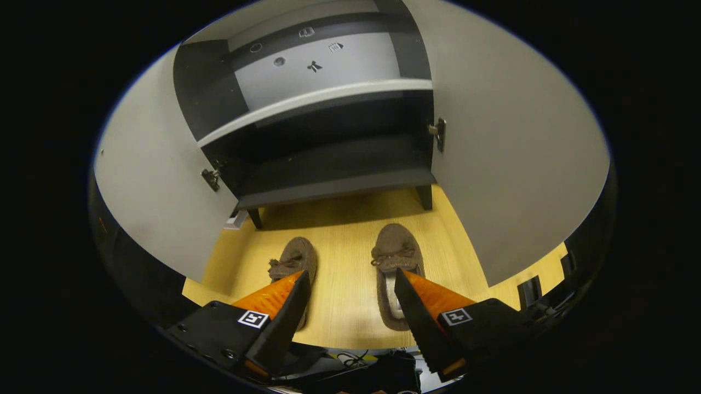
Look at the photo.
Q1. Report the point-to-point distance between the surface at (319, 330) and the surface at (359, 271). Use centimetres.
A1. 15.8

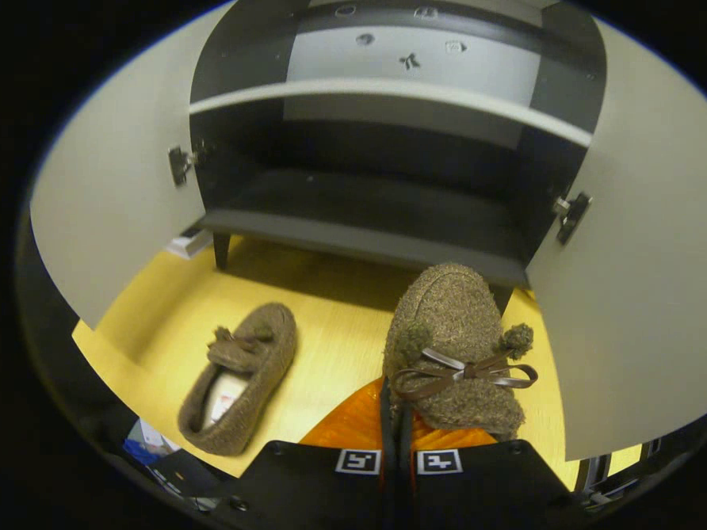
Q2. Report the point-to-point distance between the surface at (433, 413) and the surface at (572, 120). Use centimetres.
A2. 37.9

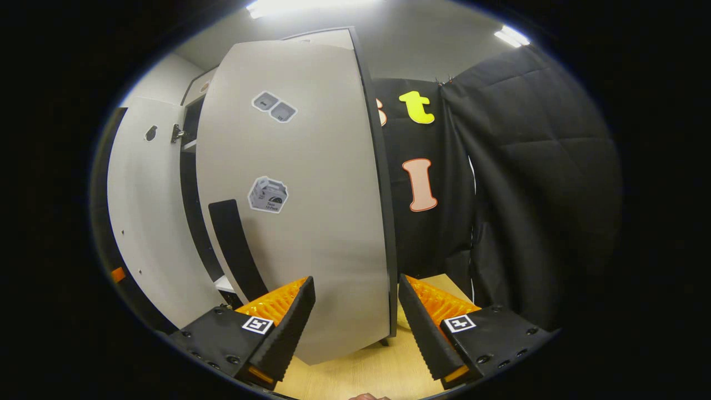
Q3. Report the point-to-point distance between the surface at (453, 201) and the surface at (371, 192). Use centimetres.
A3. 83.9

